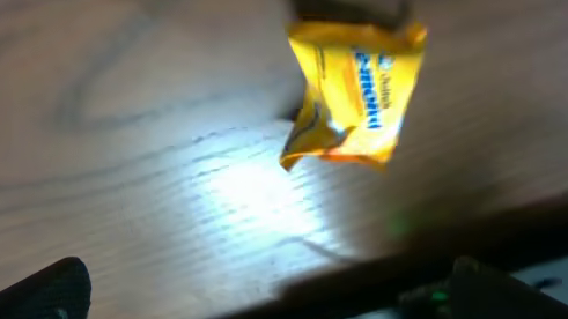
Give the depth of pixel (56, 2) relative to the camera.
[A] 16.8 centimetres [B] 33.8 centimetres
[A]
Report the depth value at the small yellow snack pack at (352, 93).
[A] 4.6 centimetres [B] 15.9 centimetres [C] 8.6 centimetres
[B]
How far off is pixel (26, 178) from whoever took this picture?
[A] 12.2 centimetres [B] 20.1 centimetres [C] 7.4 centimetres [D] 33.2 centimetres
[B]
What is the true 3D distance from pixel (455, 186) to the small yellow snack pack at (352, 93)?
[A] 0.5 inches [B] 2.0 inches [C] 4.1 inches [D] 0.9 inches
[C]
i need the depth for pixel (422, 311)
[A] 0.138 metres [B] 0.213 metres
[B]
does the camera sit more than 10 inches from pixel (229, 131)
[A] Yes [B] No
[B]
